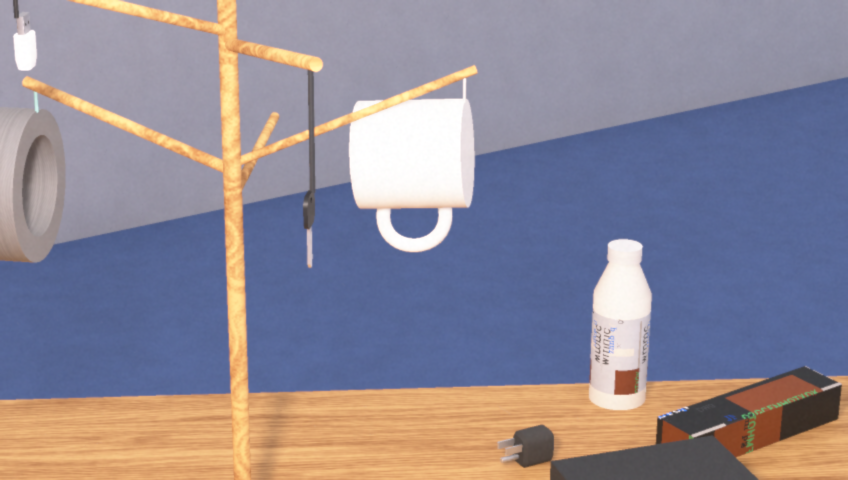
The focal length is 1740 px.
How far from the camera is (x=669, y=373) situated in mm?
3088

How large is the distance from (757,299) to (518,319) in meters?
0.483

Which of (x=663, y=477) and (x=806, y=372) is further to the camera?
(x=806, y=372)

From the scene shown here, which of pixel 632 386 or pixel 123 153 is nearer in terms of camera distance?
pixel 632 386

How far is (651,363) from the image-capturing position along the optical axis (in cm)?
312.6

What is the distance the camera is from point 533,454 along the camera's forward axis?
1.461 m

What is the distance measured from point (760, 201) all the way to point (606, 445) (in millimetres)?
2504

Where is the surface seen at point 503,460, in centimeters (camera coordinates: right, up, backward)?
(6.7, -18.4, -145.9)

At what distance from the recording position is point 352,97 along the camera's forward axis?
395.5 cm

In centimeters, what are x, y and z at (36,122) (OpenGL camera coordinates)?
(-28.5, 8.6, -128.2)

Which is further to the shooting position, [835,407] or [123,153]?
[123,153]

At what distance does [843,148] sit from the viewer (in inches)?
168.68

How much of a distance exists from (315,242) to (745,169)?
1.106m

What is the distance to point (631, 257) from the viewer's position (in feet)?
5.015

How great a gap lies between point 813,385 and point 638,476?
1.002ft

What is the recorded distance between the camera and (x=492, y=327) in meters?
3.267

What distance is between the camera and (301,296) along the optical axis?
3397 mm
